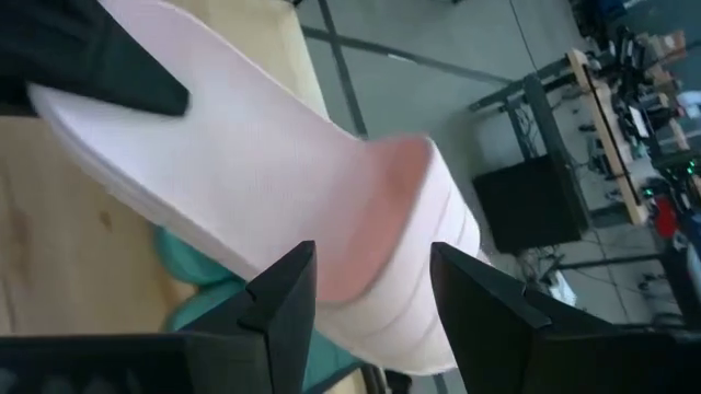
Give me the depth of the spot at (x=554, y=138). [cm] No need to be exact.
approximately 251 centimetres
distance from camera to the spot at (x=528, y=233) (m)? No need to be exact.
approximately 2.40 metres
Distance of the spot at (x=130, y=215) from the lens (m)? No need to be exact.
approximately 0.39 metres
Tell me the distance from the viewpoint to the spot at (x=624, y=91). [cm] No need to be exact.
approximately 257 centimetres
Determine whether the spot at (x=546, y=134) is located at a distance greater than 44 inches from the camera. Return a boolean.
true
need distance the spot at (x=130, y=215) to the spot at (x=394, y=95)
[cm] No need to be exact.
approximately 208 centimetres
